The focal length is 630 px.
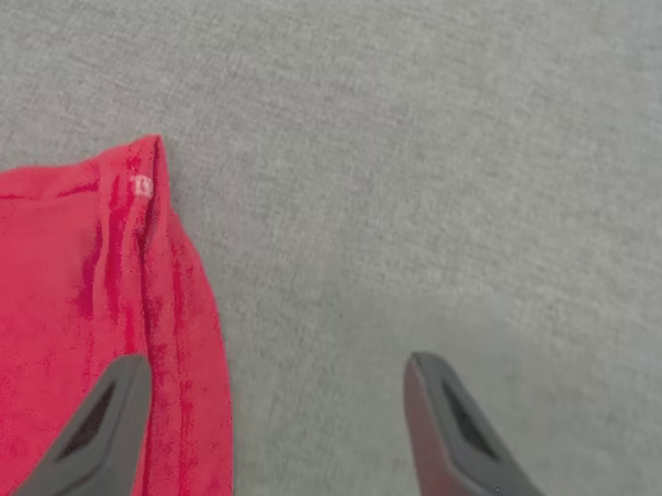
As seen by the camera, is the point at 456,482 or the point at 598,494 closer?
the point at 456,482

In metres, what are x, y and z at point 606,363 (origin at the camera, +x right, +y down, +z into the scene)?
(0.092, 0.039, 0.222)

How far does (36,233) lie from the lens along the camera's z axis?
20.7cm

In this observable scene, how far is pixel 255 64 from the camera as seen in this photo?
0.799 feet

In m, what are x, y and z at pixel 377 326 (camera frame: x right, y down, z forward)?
(0.015, 0.026, 0.214)

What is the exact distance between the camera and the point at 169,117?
0.757ft

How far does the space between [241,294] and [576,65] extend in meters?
0.16

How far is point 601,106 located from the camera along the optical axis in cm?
25.8

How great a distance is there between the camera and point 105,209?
0.21 m

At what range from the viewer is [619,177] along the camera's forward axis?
0.25 meters

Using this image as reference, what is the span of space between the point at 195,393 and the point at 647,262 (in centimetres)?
16.5

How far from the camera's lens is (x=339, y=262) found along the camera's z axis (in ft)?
0.72

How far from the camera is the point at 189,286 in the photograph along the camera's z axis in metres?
0.21

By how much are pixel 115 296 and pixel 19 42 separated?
114 millimetres

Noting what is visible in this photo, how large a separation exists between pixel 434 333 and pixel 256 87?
11.2 centimetres

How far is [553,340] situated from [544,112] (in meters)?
0.09

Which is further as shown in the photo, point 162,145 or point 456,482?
point 162,145

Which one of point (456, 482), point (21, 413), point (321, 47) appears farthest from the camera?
point (321, 47)

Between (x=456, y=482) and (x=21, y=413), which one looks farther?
(x=21, y=413)

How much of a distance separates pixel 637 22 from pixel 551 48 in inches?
1.67

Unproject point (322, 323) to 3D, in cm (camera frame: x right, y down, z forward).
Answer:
(-0.3, 2.5, 21.2)

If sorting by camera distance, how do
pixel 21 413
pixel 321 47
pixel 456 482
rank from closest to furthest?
pixel 456 482 → pixel 21 413 → pixel 321 47

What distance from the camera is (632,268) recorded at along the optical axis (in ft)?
0.77
